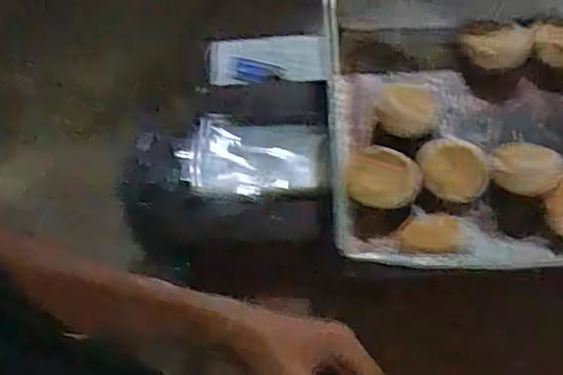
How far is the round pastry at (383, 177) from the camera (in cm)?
71.2
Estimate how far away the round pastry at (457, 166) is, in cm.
70.9
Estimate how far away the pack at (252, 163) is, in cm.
75.5
